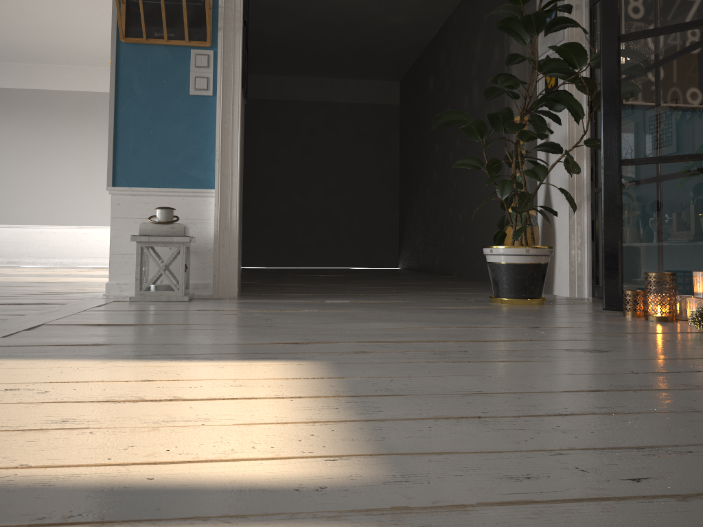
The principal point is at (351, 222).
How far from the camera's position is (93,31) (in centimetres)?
767

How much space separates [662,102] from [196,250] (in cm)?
241

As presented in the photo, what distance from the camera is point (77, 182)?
29.7 ft

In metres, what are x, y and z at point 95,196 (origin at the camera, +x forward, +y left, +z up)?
(9.07, 3.83, 0.38)

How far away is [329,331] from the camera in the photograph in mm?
1950

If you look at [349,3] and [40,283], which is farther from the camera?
[349,3]

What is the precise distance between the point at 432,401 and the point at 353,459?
1.07ft

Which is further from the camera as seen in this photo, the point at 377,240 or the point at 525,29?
the point at 377,240

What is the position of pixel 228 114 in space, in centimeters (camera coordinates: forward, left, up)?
(340, 69, 60)

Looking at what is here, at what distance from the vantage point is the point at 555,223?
12.5 ft

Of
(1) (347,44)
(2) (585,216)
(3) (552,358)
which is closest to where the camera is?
(3) (552,358)

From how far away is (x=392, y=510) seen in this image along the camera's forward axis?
602mm

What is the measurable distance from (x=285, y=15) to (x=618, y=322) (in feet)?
19.1

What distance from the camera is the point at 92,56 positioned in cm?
866

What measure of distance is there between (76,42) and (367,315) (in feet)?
23.9

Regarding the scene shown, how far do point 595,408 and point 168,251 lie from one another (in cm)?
244

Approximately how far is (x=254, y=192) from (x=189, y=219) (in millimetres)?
6058

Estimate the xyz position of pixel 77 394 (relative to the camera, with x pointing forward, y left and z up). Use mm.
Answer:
(1073, 483, -304)

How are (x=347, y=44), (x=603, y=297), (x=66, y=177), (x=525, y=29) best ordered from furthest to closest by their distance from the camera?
(x=66, y=177), (x=347, y=44), (x=525, y=29), (x=603, y=297)

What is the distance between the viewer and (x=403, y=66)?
899cm

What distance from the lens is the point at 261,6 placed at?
6821 mm

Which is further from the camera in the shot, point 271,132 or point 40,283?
point 271,132

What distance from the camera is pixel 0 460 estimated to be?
2.41ft
